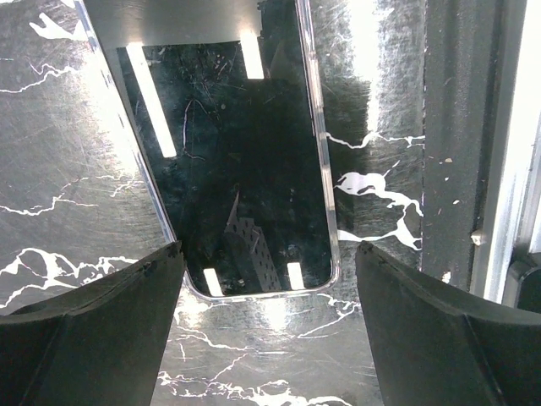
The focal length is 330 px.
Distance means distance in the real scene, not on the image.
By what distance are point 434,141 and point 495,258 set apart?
69 millimetres

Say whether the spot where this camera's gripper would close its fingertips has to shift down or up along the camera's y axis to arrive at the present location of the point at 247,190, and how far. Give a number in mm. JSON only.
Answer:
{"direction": "up", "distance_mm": 27}

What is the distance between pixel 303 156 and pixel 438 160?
0.231 ft

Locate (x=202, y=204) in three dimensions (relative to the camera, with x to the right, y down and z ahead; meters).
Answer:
(-0.031, -0.001, 0.148)

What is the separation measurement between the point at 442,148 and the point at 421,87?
0.041m

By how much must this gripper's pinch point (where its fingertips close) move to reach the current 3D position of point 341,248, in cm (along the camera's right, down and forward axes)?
(3.6, 0.1, 1.2)

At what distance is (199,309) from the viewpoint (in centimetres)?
18.2

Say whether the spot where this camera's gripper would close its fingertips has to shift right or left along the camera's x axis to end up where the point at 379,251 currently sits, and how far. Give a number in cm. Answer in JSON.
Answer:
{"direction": "right", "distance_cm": 4.4}

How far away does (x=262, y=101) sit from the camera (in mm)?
124

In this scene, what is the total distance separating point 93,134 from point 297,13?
9.5 cm

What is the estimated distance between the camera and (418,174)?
0.470 feet

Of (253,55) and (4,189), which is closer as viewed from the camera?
(253,55)

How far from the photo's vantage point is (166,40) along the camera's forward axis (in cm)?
12.0

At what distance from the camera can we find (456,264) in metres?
0.183

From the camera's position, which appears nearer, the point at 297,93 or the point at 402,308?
the point at 402,308

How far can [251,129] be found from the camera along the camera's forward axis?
0.131 metres

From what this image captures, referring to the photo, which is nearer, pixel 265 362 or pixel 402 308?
pixel 402 308

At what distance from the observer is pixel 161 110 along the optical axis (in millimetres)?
131

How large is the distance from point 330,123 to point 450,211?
0.084 meters

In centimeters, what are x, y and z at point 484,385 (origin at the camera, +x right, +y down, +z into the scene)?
(4.0, 3.4, 6.2)

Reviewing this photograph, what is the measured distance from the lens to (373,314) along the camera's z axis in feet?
0.404

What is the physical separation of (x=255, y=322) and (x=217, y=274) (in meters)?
0.039

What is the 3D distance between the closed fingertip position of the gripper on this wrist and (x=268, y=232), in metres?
0.009

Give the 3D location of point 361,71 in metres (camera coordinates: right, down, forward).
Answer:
(0.034, -0.051, 0.125)

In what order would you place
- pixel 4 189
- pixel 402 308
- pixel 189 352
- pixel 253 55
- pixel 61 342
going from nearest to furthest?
1. pixel 61 342
2. pixel 402 308
3. pixel 253 55
4. pixel 4 189
5. pixel 189 352

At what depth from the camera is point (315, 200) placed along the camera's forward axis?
0.144m

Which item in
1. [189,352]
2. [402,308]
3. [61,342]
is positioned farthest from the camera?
[189,352]
